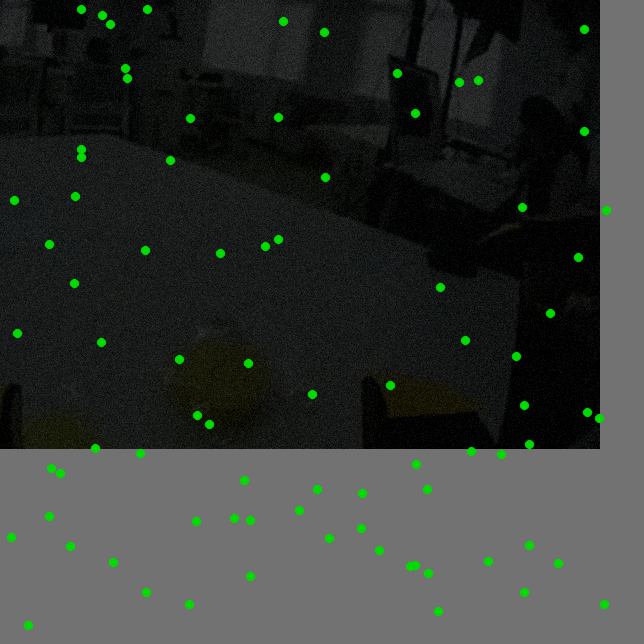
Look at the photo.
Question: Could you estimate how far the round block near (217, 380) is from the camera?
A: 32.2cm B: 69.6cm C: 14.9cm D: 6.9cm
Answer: A

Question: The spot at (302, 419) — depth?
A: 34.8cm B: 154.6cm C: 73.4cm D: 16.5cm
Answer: A

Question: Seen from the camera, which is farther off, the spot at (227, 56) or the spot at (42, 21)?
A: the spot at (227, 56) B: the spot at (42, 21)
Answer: A

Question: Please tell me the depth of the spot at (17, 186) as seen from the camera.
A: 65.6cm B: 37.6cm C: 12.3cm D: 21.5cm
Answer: A

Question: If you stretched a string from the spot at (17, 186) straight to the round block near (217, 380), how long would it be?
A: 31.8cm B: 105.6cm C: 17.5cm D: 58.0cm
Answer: D

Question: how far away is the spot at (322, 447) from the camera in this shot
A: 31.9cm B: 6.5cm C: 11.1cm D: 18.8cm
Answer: A

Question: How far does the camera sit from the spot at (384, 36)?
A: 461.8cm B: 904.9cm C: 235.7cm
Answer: A

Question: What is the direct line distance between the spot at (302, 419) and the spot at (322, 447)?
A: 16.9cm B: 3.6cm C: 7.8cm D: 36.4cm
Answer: B

